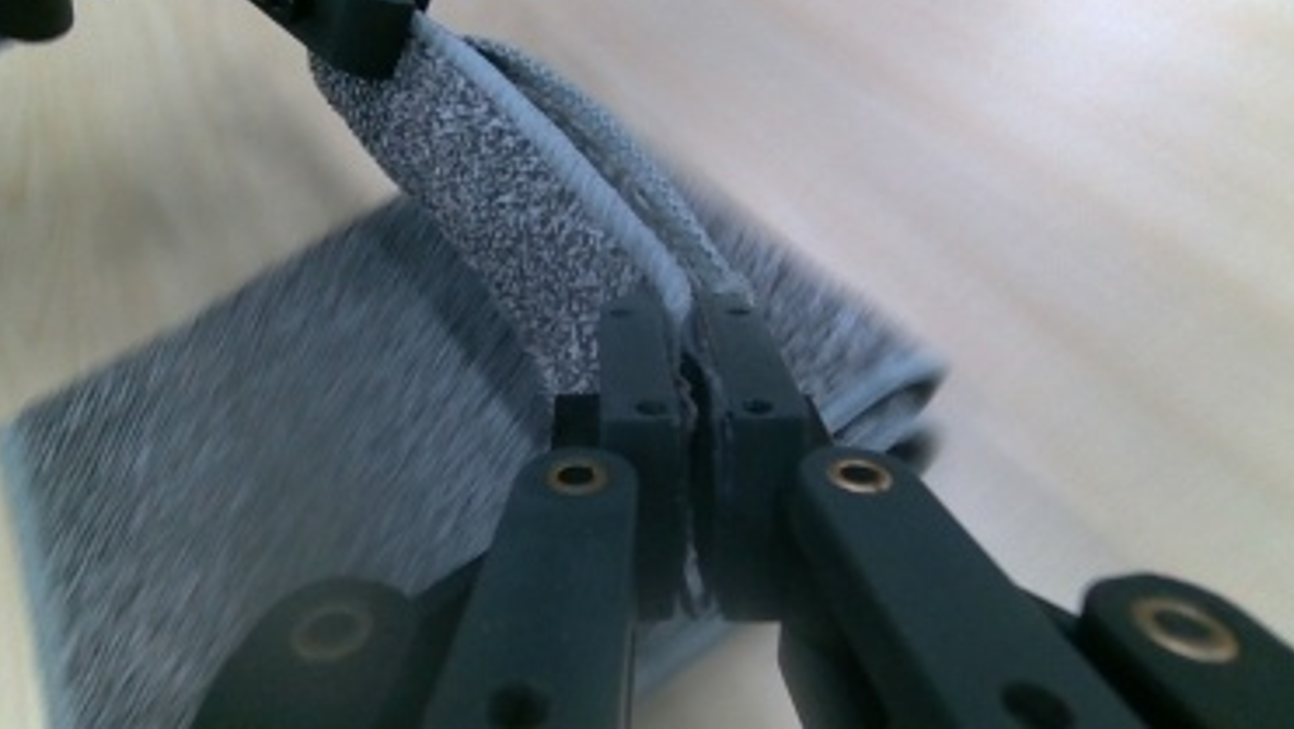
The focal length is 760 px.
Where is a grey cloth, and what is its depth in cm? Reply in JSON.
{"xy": [294, 448], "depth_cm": 18.7}
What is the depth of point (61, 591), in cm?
17.5
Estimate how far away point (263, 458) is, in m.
0.19
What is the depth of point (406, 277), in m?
0.21
